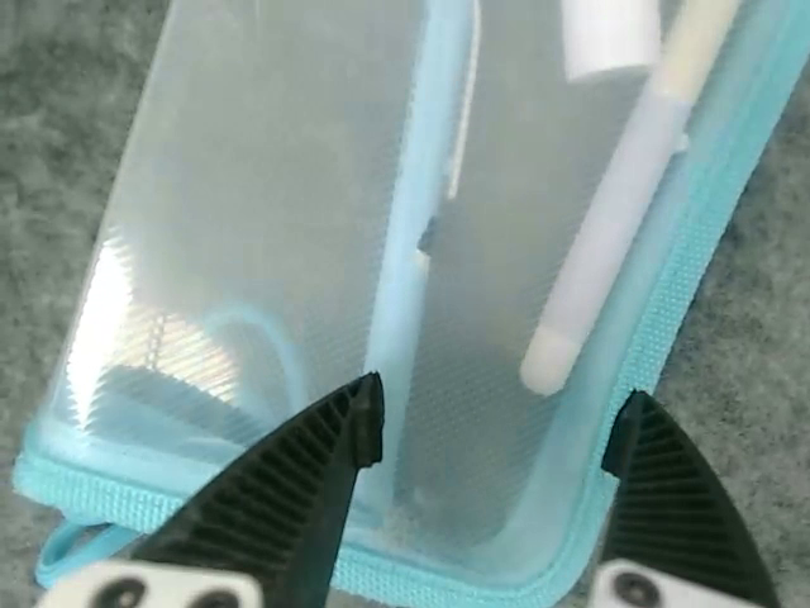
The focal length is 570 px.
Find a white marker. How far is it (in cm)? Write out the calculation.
Pixel: (660, 117)
Edges: (602, 180), (651, 202)
Apparent size = sqrt((651 - 602)**2 + (202 - 180)**2) = 54 px
Physical size ~ 1.3 cm
Distance from the camera = focal length * physical size / apparent size = 570 * 1.3 / 54 = 13.7 cm
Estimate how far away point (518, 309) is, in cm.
14.4
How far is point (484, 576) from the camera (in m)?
0.149
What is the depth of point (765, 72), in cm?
13.8
